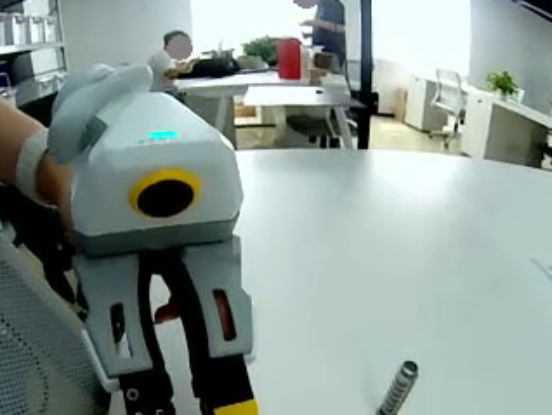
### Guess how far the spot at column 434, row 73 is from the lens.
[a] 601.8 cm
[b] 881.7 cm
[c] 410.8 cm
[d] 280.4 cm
[c] 410.8 cm

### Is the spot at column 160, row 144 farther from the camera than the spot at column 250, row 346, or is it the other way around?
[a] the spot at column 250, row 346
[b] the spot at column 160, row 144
[a] the spot at column 250, row 346

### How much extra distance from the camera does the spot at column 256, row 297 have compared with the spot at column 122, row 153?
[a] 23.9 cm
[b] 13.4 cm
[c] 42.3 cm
[a] 23.9 cm

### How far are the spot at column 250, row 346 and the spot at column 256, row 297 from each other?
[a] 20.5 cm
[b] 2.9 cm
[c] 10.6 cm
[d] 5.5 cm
[a] 20.5 cm

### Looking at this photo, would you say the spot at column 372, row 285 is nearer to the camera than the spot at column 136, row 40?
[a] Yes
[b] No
[a] Yes

